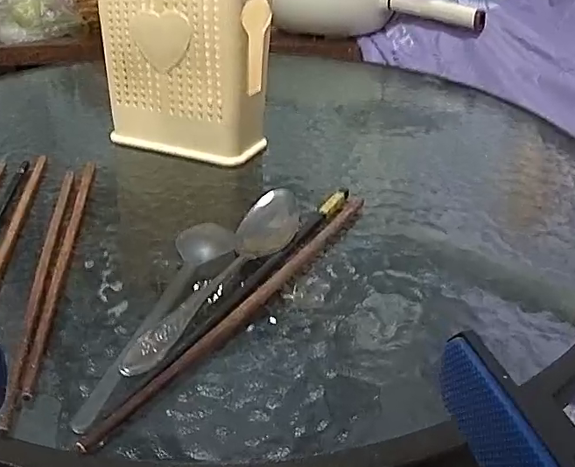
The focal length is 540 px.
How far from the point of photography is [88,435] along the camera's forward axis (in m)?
0.19

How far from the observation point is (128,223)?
1.117 ft

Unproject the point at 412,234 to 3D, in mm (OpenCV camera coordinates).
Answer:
(82, 2, 348)

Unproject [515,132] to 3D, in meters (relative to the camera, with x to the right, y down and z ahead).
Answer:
(0.251, -0.104, 0.544)

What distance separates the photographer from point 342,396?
0.23 metres

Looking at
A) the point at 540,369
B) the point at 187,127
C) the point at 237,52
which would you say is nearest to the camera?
the point at 540,369

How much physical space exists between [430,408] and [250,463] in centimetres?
8.0

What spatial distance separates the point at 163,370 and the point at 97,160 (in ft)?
0.86

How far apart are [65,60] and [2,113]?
1.405ft

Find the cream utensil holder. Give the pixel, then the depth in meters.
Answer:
[185,63], 0.397 meters

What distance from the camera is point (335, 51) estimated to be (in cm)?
93.5

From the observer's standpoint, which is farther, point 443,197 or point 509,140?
point 509,140

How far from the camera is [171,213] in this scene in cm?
35.5

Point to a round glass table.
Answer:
(396, 177)

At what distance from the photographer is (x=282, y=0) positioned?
0.92 metres

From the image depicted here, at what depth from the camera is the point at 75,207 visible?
0.34 m

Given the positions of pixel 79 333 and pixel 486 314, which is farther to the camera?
pixel 486 314

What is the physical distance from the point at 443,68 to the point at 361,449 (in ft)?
2.66

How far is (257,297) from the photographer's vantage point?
0.884 feet
